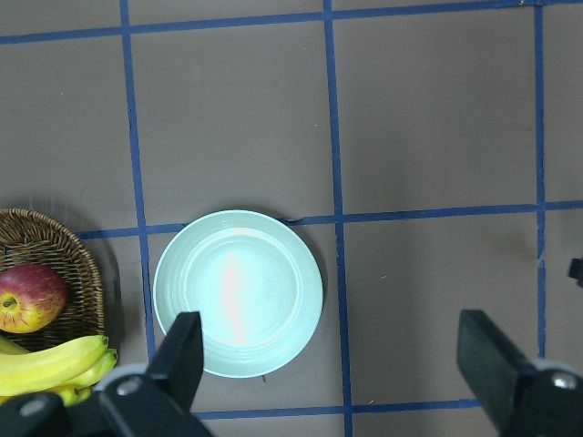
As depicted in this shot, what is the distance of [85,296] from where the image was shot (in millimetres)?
507

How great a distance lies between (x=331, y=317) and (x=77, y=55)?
43.5cm

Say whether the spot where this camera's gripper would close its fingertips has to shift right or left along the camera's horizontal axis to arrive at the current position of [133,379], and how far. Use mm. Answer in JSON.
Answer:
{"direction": "left", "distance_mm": 51}

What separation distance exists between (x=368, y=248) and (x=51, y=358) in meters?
0.36

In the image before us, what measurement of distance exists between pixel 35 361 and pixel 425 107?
0.50 meters

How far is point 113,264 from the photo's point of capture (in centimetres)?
52.0

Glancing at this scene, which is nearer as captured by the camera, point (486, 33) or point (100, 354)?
point (100, 354)

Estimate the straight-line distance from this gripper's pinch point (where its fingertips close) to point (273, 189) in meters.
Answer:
0.36

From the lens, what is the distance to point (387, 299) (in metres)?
0.52

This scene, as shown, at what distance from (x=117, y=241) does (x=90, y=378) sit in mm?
156

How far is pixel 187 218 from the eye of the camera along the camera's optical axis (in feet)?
1.69

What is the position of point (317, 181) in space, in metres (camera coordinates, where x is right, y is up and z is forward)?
(0.022, 0.043, 0.508)

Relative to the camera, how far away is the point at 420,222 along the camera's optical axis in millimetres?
508

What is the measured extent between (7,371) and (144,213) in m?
0.21

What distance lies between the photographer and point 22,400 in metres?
0.09

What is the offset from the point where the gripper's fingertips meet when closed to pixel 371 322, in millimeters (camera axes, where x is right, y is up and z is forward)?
(76, -90, 358)

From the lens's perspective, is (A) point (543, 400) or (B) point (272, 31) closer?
(A) point (543, 400)

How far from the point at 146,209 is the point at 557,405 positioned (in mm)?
490

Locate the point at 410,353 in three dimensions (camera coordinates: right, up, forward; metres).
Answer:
(0.136, -0.167, 0.519)

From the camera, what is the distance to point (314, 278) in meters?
0.50

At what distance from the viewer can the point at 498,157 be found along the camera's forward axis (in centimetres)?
50.1

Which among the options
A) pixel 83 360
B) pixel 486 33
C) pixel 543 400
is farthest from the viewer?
pixel 486 33

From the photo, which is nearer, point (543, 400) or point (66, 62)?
point (543, 400)

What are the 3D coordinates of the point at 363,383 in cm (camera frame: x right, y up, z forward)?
(8.0, -20.5, 52.3)

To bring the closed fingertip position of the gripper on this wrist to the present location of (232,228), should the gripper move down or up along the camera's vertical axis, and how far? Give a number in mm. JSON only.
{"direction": "up", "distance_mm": 26}

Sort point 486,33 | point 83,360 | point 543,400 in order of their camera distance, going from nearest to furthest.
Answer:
point 543,400, point 83,360, point 486,33

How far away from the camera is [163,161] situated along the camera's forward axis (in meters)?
0.51
